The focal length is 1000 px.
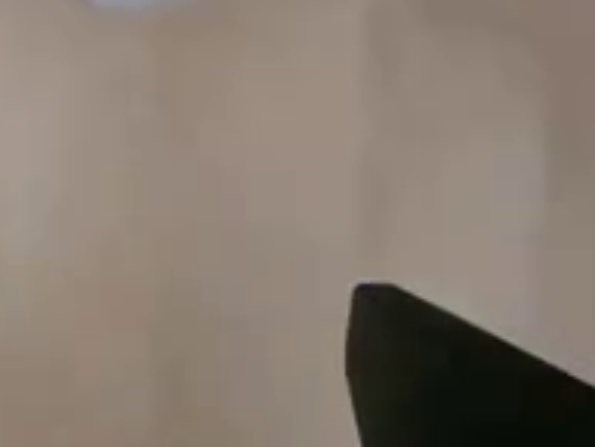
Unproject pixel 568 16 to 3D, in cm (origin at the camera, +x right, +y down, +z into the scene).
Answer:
(7.1, -5.7, 29.4)

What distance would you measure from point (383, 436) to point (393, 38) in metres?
0.20

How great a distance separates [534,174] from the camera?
28.9 centimetres

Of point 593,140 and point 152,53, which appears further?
point 593,140

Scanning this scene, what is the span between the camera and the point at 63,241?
0.26 metres

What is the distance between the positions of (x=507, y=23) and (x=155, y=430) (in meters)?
0.14

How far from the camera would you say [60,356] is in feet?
0.84

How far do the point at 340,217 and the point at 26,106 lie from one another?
0.09 metres

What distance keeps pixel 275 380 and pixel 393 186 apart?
0.197 feet

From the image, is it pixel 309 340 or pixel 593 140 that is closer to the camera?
pixel 309 340

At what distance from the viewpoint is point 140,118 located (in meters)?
0.26

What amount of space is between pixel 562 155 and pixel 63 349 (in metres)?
0.14

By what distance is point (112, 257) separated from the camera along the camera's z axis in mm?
260

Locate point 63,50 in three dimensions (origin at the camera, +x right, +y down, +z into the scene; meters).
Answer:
(-0.062, -0.046, 0.260)

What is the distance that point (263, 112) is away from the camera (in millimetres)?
272

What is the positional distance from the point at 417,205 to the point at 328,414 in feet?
0.20

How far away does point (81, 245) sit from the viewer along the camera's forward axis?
0.848ft

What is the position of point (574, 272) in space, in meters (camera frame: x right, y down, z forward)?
(0.070, 0.012, 0.290)

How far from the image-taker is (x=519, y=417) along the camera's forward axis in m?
0.08

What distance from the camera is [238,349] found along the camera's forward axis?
10.51 inches
